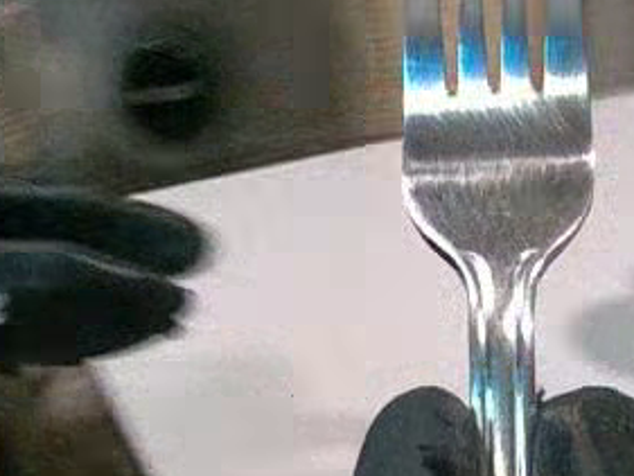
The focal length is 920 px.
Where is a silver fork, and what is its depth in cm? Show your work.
Position in the image: (495, 159)
Edge pixels: (416, 224), (580, 224)
Span in pixels = 580 - 416 = 164 px
True span ≈ 2.1 cm
Depth = focal length × true span / span in pixels = 920 × 2.1 / 164 = 11.8 cm
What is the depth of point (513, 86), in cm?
11.7
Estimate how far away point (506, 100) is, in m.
0.116
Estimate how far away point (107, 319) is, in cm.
19.8
